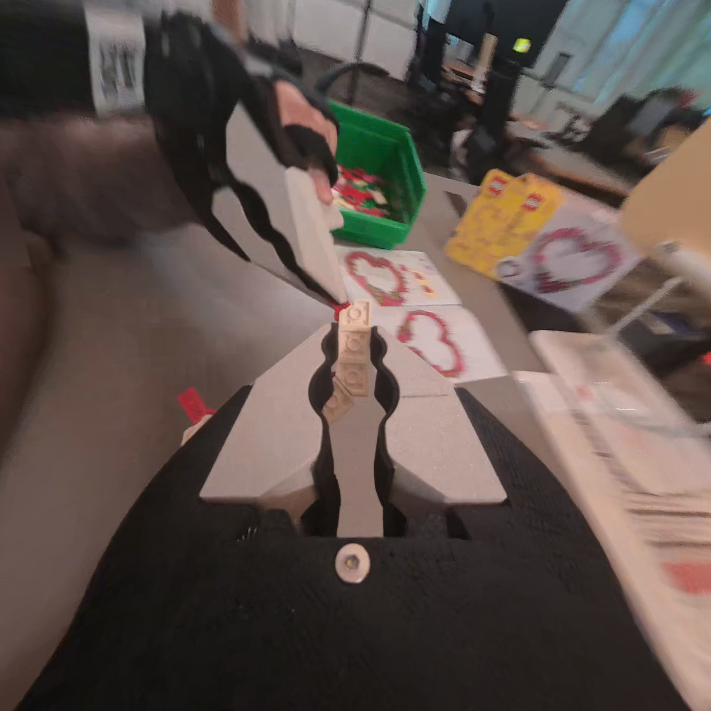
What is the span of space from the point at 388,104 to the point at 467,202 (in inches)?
198.87

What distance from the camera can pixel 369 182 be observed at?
0.621 metres

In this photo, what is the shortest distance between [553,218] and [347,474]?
444 millimetres

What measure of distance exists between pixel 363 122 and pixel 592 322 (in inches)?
21.60

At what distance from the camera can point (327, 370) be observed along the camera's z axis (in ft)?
0.352

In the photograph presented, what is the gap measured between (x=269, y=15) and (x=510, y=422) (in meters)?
6.989

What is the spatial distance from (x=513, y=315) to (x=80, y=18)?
0.492m

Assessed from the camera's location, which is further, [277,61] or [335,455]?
[335,455]

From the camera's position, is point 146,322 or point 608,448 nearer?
point 146,322

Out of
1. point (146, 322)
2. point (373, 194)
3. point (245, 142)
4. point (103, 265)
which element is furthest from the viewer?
point (373, 194)

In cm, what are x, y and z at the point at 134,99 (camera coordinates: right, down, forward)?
(-12.0, -13.9, 16.3)

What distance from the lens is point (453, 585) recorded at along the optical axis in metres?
0.047

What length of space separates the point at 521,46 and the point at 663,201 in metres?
6.600

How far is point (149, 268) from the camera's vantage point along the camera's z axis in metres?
0.331

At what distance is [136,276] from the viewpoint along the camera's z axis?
0.320 meters

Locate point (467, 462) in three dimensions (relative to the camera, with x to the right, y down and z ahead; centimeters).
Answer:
(2.7, 2.6, 7.1)

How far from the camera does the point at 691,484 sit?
1.071 feet

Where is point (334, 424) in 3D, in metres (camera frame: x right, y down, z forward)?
(-0.019, 0.063, 0.273)

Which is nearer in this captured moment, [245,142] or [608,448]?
[245,142]

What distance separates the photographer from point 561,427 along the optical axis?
0.337 m

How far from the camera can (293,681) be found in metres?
0.039

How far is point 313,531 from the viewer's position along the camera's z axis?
0.217 m

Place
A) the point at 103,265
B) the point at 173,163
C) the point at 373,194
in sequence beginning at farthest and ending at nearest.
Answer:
1. the point at 373,194
2. the point at 103,265
3. the point at 173,163
